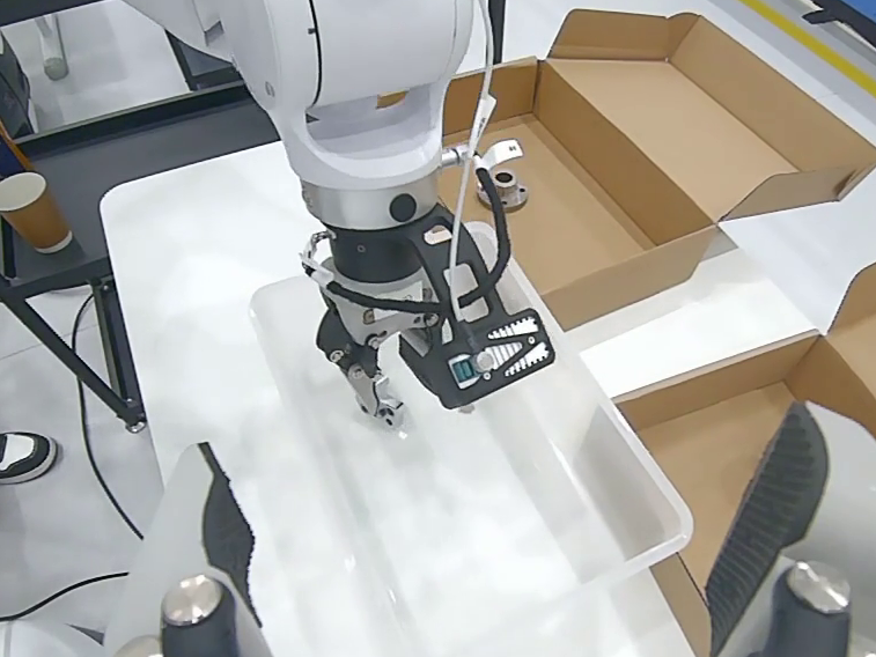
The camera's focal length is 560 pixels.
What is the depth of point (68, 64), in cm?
161.4
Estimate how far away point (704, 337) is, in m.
0.521
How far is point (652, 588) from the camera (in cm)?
40.3
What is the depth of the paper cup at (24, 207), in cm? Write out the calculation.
Actual span ≈ 11.2 cm
Endpoints: (8, 177), (49, 252)
Span in the image = sqrt((49 - 8)^2 + (252 - 177)^2) = 85 px
Distance = focal length * actual span / span in the image = 560 * 11.2 / 85 = 73.8 cm
